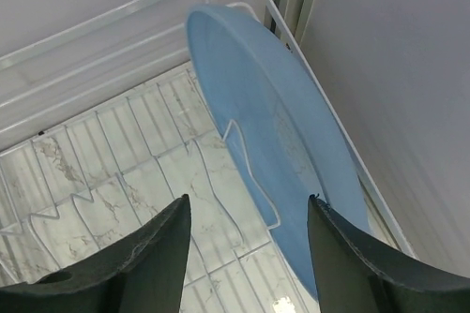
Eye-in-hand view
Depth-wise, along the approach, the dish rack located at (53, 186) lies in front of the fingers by 116 millimeters.
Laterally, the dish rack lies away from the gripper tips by 179 millimeters left.
